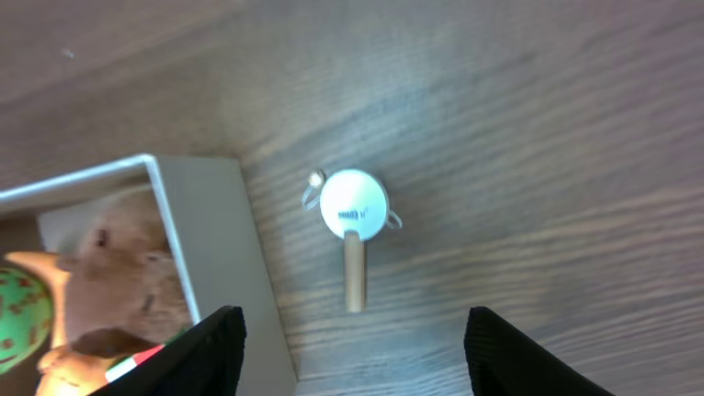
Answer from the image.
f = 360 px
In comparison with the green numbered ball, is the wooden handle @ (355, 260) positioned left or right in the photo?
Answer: Right
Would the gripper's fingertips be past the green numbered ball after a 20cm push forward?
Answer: Yes
